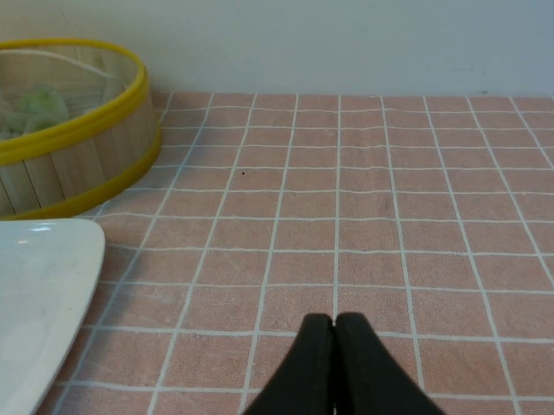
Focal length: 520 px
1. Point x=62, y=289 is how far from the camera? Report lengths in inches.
Roughly 13.7 in from the viewpoint.
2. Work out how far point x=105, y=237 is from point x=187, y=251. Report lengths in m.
It's about 0.066 m.
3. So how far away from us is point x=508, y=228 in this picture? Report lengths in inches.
Approximately 15.2 in.
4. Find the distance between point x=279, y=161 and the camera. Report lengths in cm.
Somewhere near 48.4 cm.
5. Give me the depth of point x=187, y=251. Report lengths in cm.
38.1 cm.
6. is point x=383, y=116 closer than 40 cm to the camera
No.
